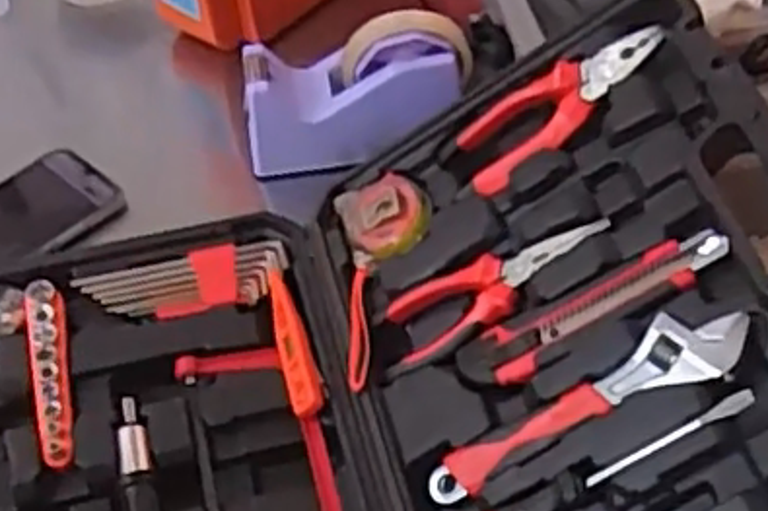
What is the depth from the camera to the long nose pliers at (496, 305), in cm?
65.9
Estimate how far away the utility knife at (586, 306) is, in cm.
62.0
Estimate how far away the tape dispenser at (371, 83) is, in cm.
80.0
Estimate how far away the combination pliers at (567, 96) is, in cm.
68.7
